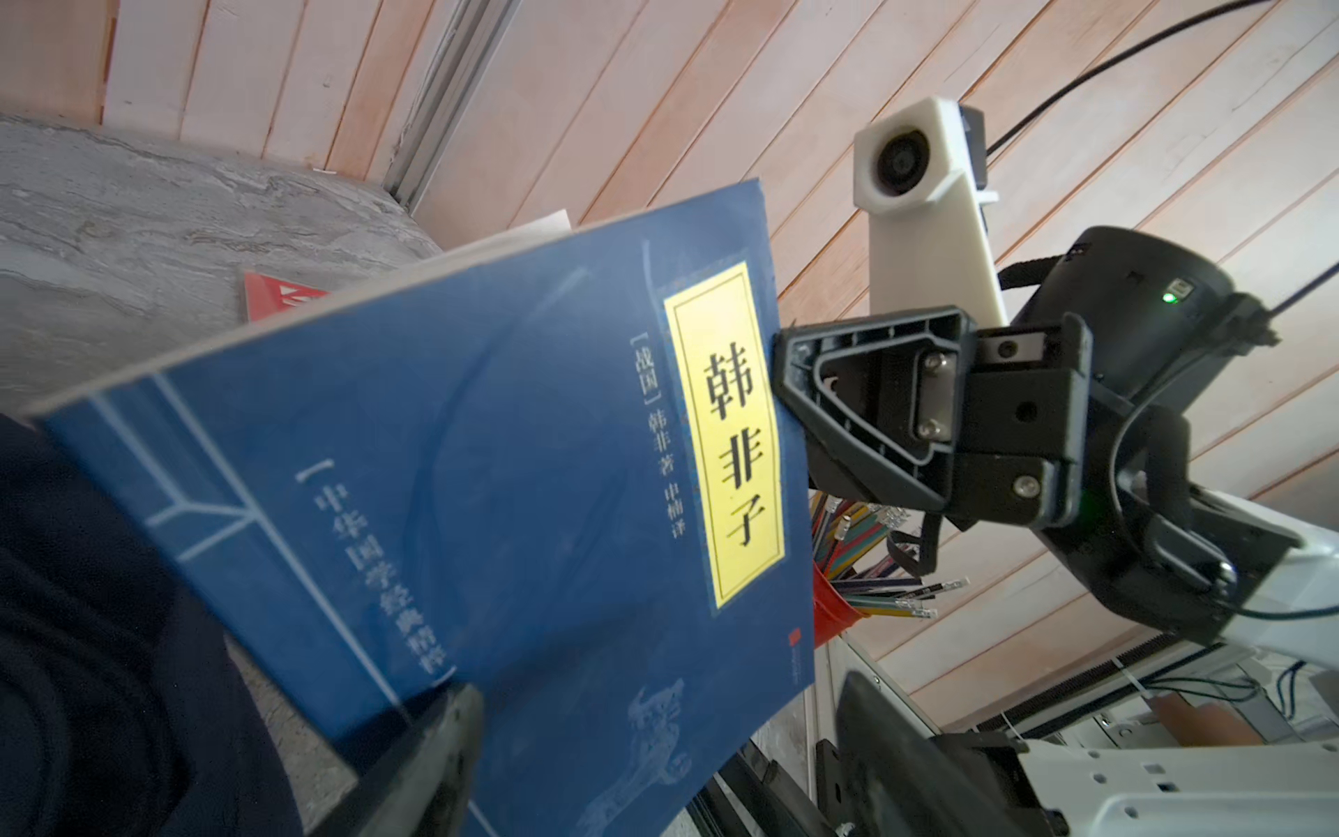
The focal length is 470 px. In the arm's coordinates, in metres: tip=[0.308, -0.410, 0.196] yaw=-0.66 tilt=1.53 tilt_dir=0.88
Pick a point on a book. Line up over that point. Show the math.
Book: at (434, 448)
Spot straight below the gripper: (556, 781)
Error right in the image ≈ -0.059 m
Error up in the image ≈ 0.012 m
Image right, in the arm's axes = (cos(yaw), sin(yaw)) = (cos(-0.66), sin(-0.66)) = (0.790, -0.613)
Image up, in the arm's axes = (-sin(yaw), cos(yaw)) = (0.613, 0.790)
Move = error right × image right + error up × image up = -0.059 × (0.790, -0.613) + 0.012 × (0.613, 0.790) = (-0.039, 0.046) m
New position = tip + move = (0.308, -0.410) + (-0.039, 0.046) = (0.269, -0.364) m
Distance to move = √((-0.039)² + 0.046²) = 0.060 m
Already lined up (within 0.02 m)? 0.060 ≥ 0.02, so no
